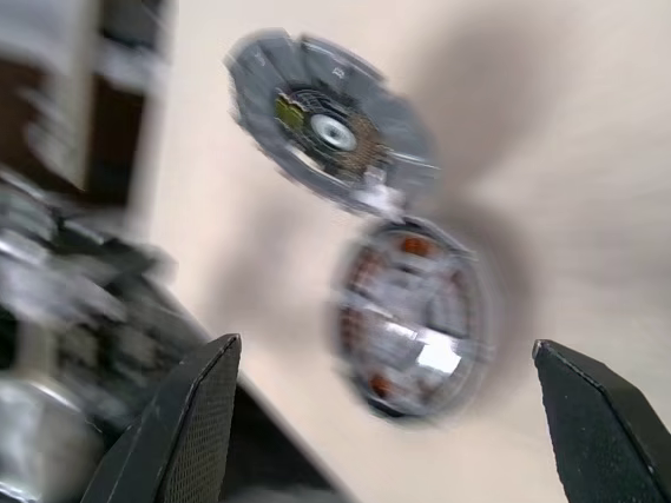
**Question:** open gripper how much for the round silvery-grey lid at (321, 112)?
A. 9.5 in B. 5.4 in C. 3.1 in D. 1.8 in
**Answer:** C.

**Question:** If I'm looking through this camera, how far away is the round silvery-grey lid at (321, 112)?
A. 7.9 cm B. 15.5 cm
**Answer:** B.

